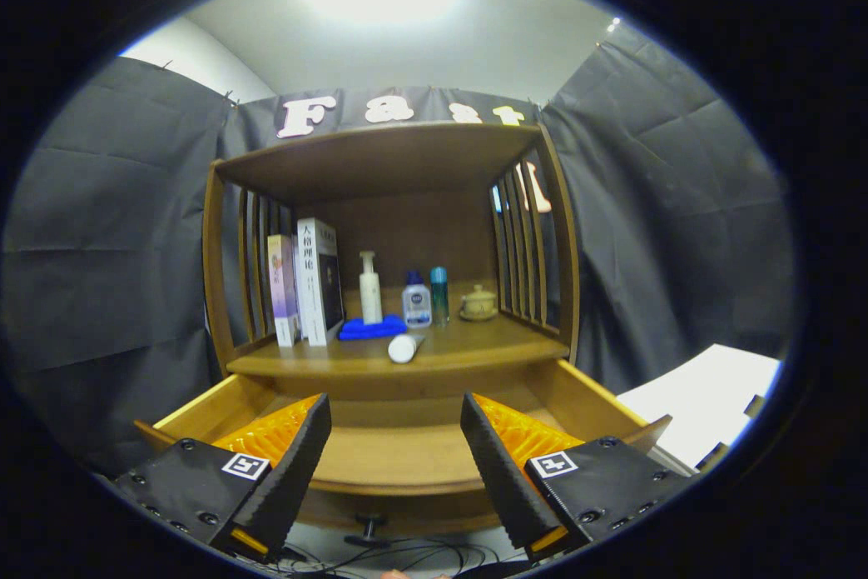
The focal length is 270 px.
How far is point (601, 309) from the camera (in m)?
0.88
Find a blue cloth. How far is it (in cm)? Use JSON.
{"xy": [391, 327], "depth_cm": 54.1}
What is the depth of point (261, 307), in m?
0.51
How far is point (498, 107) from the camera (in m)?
1.18
